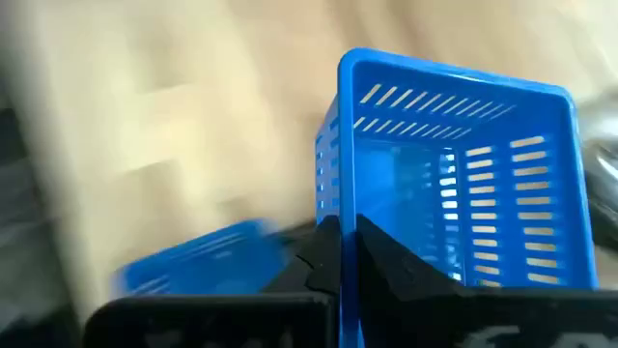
From where the picture was taken, the point at <480, 100> is about 14.5 centimetres away.
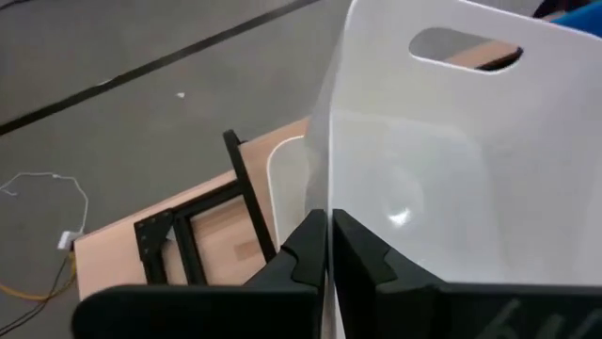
From where the picture was taken, the point at <164, 224> is about 46.6 centimetres away.
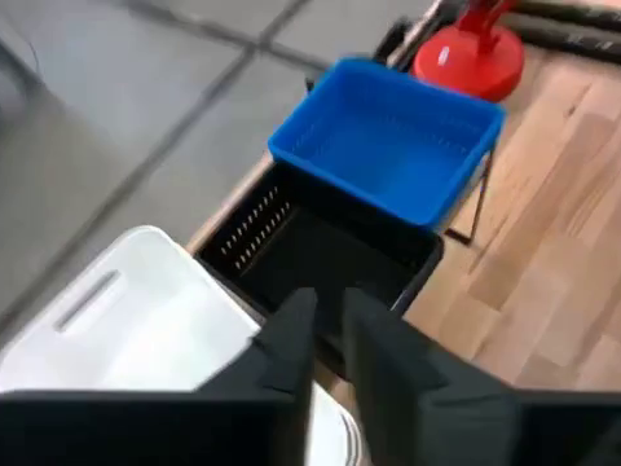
From where the picture was taken, the point at <370, 74> is about 36.6 centimetres away.
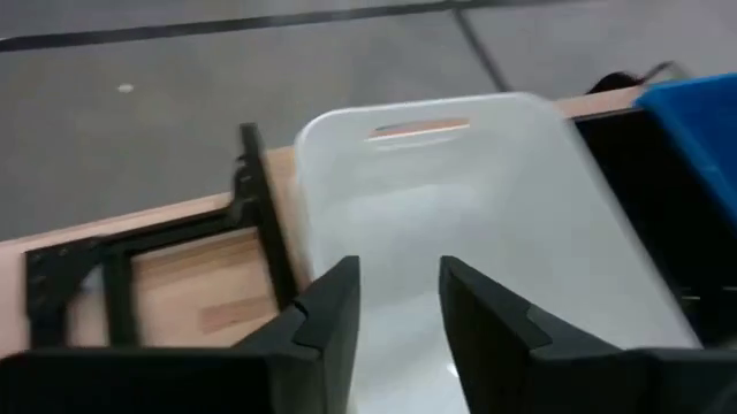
From where the picture was taken, the point at <508, 27> is about 195.9 centimetres away.
